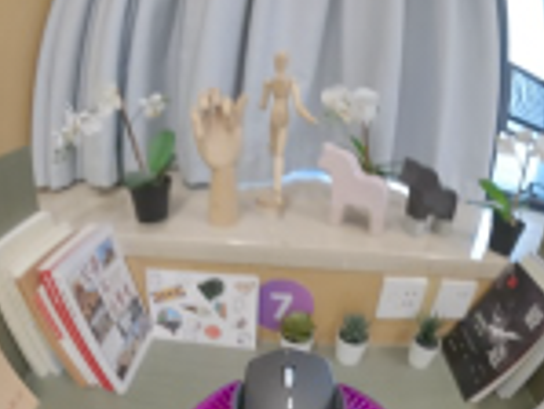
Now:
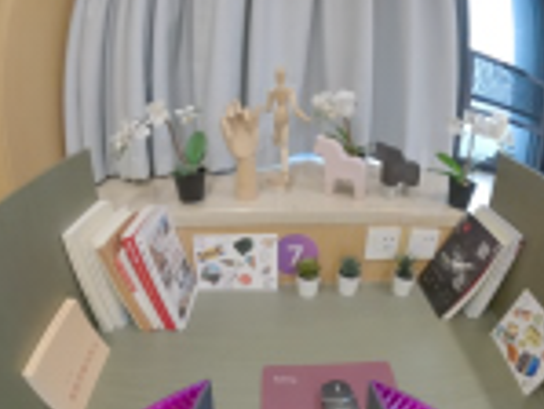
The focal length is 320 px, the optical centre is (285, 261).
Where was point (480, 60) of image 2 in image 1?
[519, 75]
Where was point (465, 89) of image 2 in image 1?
[503, 107]
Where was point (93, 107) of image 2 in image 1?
[63, 98]
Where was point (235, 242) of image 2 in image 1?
[200, 283]
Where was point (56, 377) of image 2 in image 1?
out of view
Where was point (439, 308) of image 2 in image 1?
[467, 387]
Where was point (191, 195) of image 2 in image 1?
[151, 213]
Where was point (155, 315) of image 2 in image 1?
[88, 370]
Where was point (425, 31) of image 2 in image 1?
[463, 32]
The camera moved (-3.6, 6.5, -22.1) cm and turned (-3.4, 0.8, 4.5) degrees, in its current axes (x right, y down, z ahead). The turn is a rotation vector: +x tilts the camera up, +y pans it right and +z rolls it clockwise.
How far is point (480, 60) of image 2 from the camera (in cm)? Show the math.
In image 1: (519, 75)
Lens distortion: too large to triangulate
Depth ≈ 99.1 cm
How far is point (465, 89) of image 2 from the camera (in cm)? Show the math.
In image 1: (503, 107)
Lens distortion: too large to triangulate
Depth ≈ 103.4 cm
